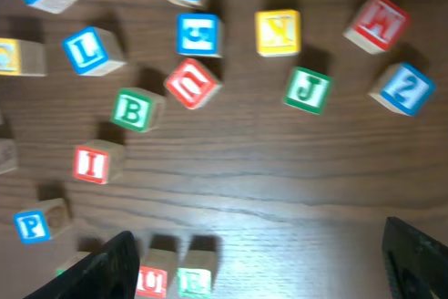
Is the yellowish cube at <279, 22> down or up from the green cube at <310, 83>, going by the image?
up
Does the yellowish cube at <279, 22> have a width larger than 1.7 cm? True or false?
True.
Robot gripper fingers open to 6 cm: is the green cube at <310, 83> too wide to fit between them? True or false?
False.
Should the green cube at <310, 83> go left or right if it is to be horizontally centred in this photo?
left
